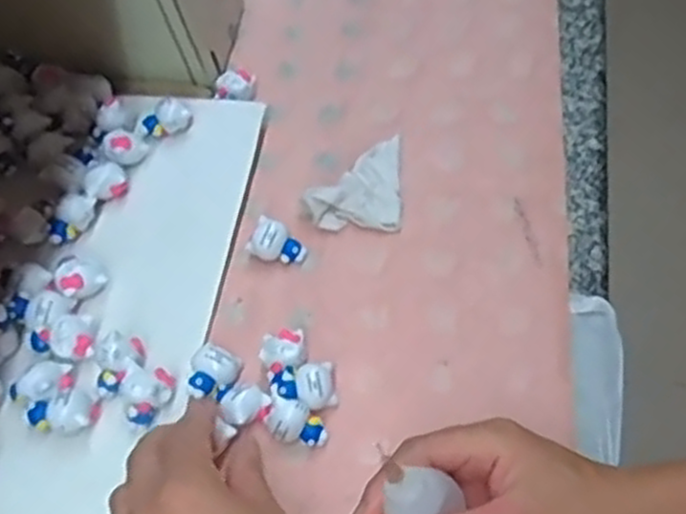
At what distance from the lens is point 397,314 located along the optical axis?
0.464 meters

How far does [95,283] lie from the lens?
0.486 m

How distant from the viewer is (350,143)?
0.573 meters

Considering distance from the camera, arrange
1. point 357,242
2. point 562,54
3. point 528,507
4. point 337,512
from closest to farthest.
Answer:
point 528,507 < point 337,512 < point 357,242 < point 562,54

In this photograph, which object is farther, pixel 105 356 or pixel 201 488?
pixel 105 356

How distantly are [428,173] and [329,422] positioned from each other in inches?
7.42

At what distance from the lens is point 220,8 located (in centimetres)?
63.1

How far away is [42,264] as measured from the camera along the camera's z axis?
1.667ft

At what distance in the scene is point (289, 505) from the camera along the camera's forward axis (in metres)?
0.404

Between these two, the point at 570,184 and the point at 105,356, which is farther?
the point at 570,184

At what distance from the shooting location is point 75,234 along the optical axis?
516 millimetres

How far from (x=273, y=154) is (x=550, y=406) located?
0.270 m

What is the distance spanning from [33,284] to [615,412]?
1.122 feet

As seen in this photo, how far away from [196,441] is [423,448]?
11.6 cm

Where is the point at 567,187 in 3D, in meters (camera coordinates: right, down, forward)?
(0.153, -0.047, 0.506)

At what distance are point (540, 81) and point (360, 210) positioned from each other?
17.7 centimetres

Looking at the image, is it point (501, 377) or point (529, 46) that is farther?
point (529, 46)

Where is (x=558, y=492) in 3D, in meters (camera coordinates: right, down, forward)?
(0.096, 0.106, 0.323)

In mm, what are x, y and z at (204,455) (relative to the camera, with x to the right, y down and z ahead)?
(-62, 92, 361)

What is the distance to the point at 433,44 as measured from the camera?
60.4cm

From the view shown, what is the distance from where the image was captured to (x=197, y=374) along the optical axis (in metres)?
0.447

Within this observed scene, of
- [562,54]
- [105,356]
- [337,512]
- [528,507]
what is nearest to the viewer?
[528,507]

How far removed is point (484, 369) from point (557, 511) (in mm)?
121
